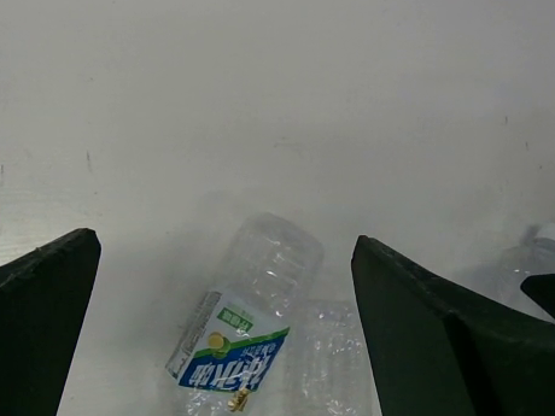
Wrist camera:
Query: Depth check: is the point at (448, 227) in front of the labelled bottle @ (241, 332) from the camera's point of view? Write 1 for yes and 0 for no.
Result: 0
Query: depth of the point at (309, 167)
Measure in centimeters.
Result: 42.9 cm
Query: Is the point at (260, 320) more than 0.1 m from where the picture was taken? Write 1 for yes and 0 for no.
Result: 1
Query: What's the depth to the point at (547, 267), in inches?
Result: 20.2 in
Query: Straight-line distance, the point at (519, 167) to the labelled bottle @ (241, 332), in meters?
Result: 0.364 m
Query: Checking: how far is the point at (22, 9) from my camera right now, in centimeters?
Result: 35.5 cm
